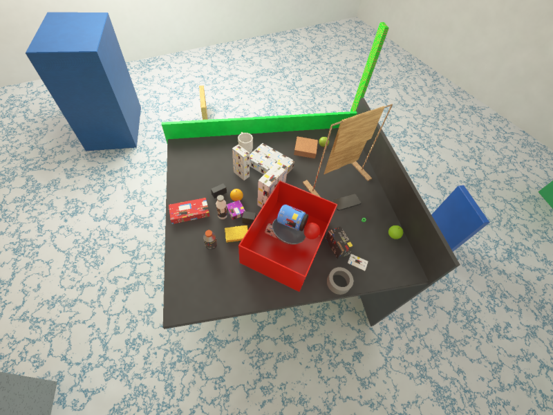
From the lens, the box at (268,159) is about 5.4 ft away.
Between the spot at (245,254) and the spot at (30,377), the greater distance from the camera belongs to the spot at (30,377).
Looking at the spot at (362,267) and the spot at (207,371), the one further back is the spot at (207,371).
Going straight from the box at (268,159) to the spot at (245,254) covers 2.1 ft.
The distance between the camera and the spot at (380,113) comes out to 4.5 ft.
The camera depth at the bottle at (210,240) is 4.3 ft.
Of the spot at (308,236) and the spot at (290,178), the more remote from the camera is the spot at (290,178).
